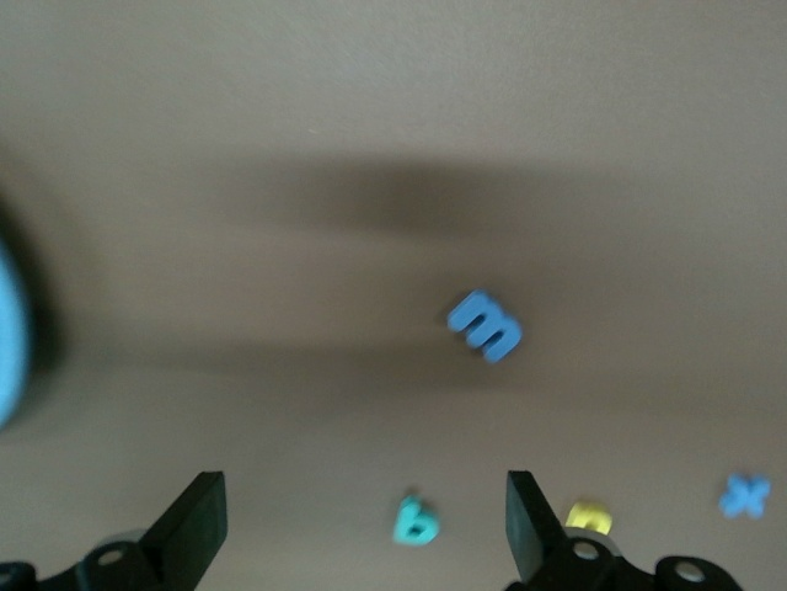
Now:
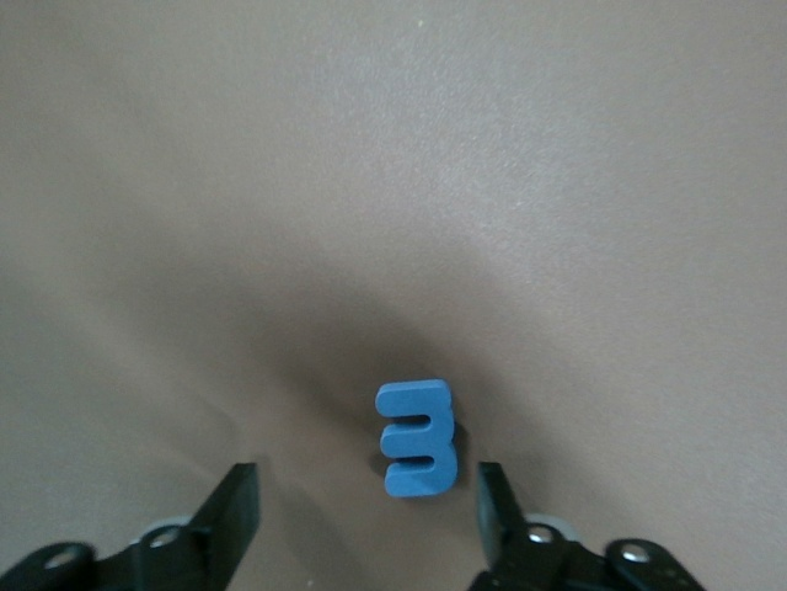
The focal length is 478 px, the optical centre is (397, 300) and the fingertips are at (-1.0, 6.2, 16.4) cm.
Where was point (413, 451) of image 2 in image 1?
[488, 334]
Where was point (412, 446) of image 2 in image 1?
[487, 331]
